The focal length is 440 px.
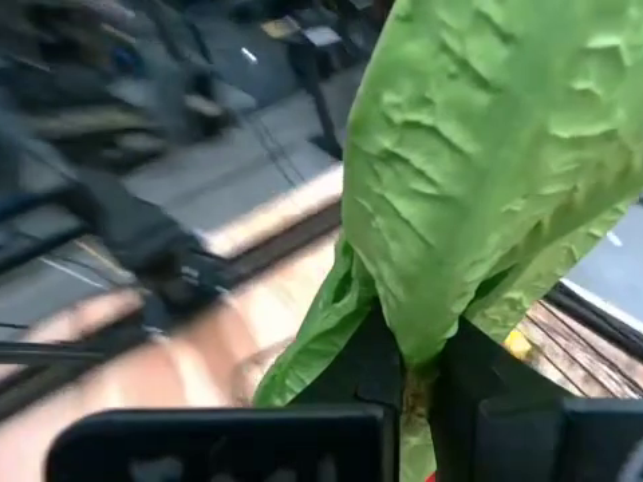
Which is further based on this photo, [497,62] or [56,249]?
[56,249]

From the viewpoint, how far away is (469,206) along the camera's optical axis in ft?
0.235

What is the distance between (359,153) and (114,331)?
2.189 feet

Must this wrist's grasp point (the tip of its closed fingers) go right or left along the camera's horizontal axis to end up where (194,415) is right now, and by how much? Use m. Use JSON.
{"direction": "left", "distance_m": 0.033}

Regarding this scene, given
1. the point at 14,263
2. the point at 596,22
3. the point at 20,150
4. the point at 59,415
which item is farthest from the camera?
the point at 14,263

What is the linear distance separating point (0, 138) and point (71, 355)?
0.411 metres

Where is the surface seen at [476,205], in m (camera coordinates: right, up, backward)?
(0.026, 0.006, -0.071)

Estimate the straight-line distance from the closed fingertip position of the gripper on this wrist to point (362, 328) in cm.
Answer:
2.8

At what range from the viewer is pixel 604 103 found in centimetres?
6.3

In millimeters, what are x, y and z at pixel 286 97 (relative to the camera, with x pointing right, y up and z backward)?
(-278, 1181, -3595)

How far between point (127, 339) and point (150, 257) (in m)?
0.138

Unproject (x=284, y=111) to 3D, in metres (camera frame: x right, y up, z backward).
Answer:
(-0.289, 1.064, -3.610)

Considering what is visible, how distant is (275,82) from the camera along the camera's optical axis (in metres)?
3.495

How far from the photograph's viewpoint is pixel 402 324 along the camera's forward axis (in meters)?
0.085

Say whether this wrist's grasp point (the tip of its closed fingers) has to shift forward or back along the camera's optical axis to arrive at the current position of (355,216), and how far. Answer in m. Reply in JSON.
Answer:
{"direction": "back", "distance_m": 0.022}

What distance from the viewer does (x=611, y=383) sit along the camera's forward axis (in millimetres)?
385

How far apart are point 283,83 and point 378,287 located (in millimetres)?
3673

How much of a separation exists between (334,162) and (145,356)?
7.375 feet

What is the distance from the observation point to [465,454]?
0.061m

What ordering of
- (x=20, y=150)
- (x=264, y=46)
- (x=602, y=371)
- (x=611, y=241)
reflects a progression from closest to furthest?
1. (x=20, y=150)
2. (x=602, y=371)
3. (x=611, y=241)
4. (x=264, y=46)

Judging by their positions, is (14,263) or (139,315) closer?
(139,315)

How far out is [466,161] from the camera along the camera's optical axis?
7.0cm

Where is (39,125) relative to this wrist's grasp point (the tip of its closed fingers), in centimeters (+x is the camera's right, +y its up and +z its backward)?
(-20.1, 9.2, -18.7)

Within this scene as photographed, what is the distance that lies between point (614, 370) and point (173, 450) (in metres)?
0.481

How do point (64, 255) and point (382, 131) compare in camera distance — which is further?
point (64, 255)

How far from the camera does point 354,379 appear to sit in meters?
0.064

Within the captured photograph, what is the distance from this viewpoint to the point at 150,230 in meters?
0.588
